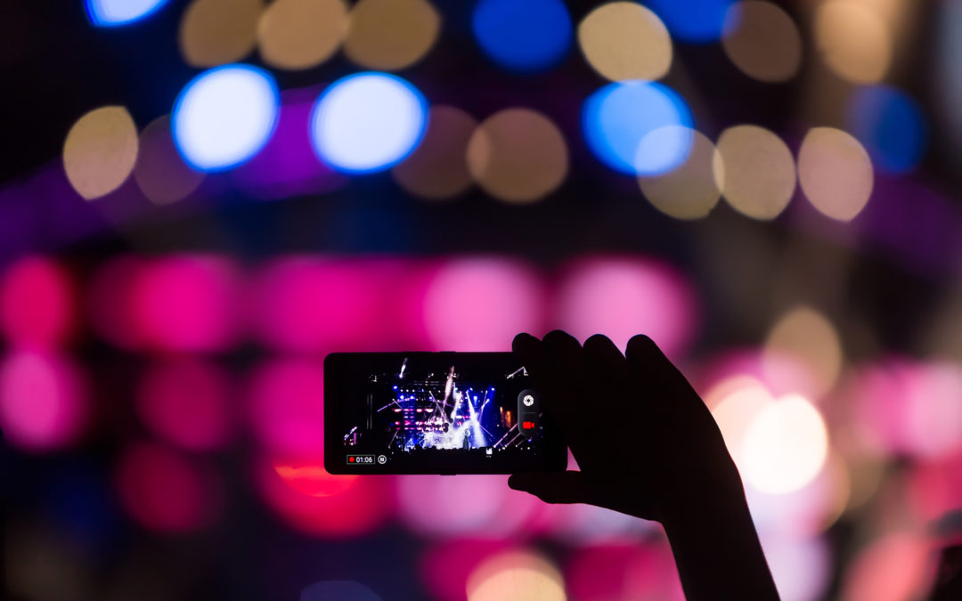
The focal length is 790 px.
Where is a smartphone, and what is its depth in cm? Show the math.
Location: (434, 416)
Opposite edges: (324, 408), (555, 427)
Size in pixels = √((555 − 324)² + (427 − 408)²) = 232 px
True size ≈ 14.0 cm
Distance = focal length × true size / size in pixels = 790 × 14.0 / 232 = 47.7 cm
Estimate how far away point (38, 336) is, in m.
0.593
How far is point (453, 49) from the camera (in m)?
0.590
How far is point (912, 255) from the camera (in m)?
0.614
